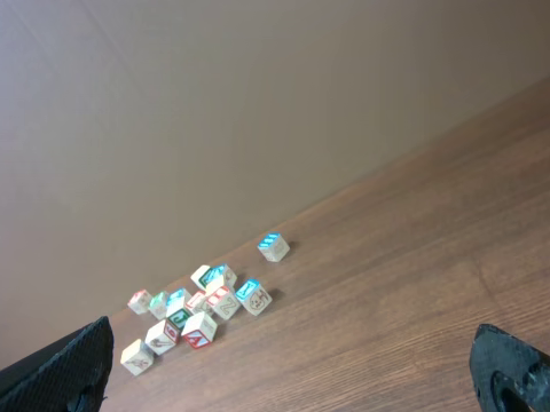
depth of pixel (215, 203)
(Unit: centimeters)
Looks like 65.7 cm.

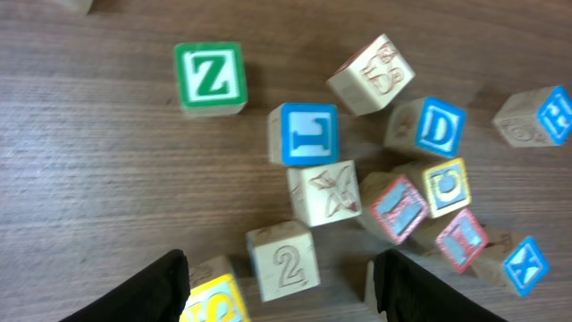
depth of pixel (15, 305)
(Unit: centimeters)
Looks like 14.2 cm.

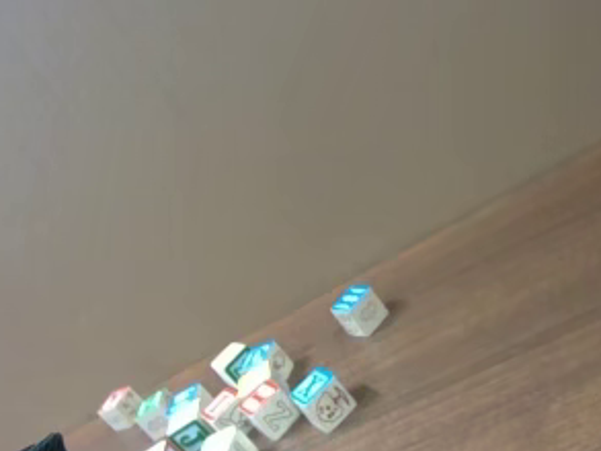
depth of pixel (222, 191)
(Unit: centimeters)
Looks like 65.0 cm.

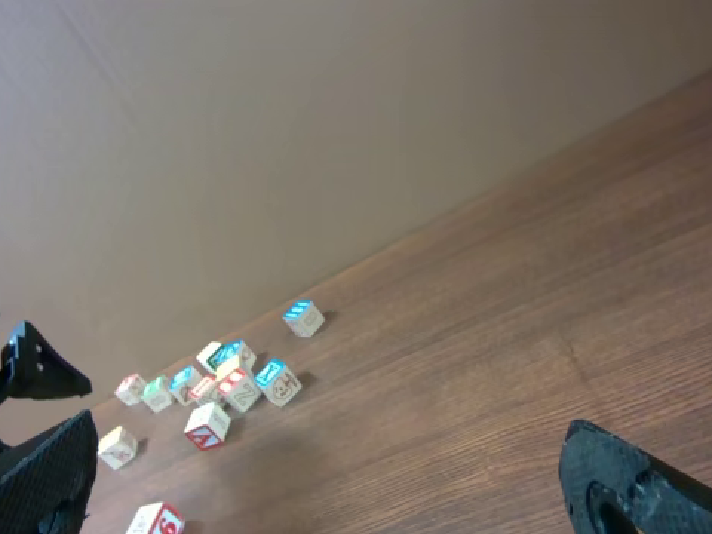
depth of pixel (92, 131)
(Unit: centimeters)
Looks like 55.9 cm.

